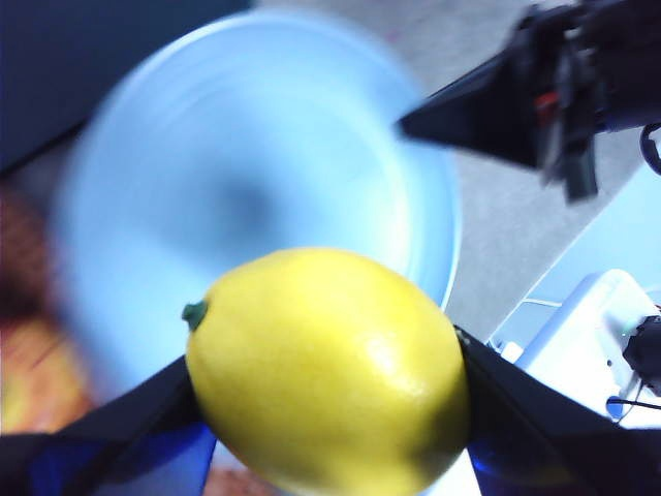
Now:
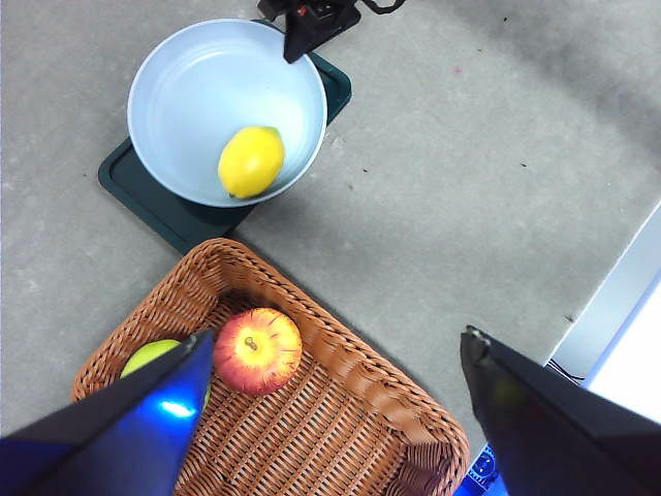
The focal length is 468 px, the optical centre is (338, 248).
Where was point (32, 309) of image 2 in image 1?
out of view
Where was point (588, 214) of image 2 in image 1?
[490, 255]
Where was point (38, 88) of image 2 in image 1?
out of view
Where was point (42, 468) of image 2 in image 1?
on the gripper
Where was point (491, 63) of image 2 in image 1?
[427, 42]
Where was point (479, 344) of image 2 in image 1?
on the gripper
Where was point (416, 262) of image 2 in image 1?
hidden
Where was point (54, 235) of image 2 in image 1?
out of view
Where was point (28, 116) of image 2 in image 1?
out of view
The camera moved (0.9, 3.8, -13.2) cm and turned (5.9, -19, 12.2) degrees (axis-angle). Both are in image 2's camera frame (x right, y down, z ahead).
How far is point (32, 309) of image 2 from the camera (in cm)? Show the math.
In image 1: out of view, so can't triangulate
Estimated depth ≈ 49.1 cm
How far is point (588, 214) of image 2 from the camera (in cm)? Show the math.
In image 1: (490, 255)
Lens distortion: small
With the camera's turn undone = (490, 255) rotated by (-5.9, 19, -12.2) degrees = (694, 252)
Parallax in x = 694 - 588 = 106 px
Pixels from centre = 694 - 338 = 356 px
Depth = (focal length × move right - pixels from centre × move ahead) / parallax = (468 × 0.9 - 356 × (-13.2)) / 106 = (421.2 - (-4699.2)) / 106 = 5120.4 / 106 = 48.3 cm
